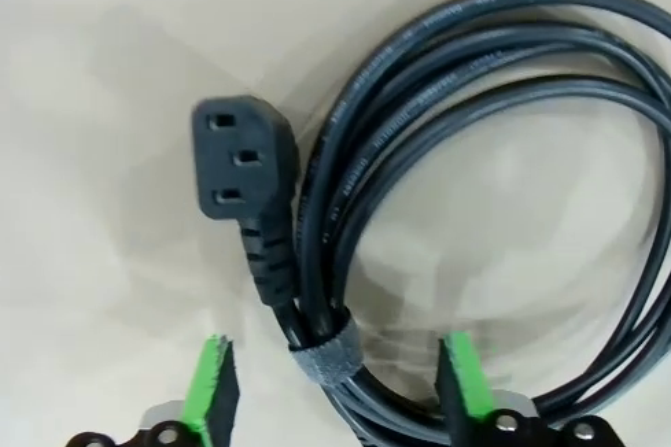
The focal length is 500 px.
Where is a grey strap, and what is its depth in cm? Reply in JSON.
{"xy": [323, 351], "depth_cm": 12.8}
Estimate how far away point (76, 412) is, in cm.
17.2
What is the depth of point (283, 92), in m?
0.121
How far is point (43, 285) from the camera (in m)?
0.141
